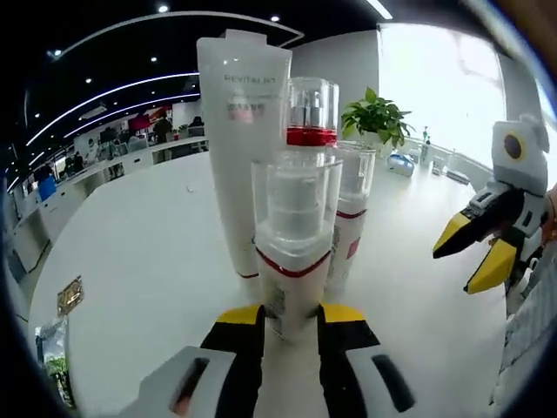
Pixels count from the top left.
pixel (201, 327) range from camera - 117 mm
pixel (328, 309) or pixel (214, 316) in front - pixel (328, 309)
true distance pixel (214, 316) to pixel (328, 309) - 94 mm
depth of pixel (412, 154) - 953 mm
pixel (394, 93) distance from viewpoint - 1562 mm
more remote of pixel (184, 77) and pixel (143, 261) - pixel (184, 77)
3D dist pixel (201, 327) to pixel (412, 154) - 1333 mm
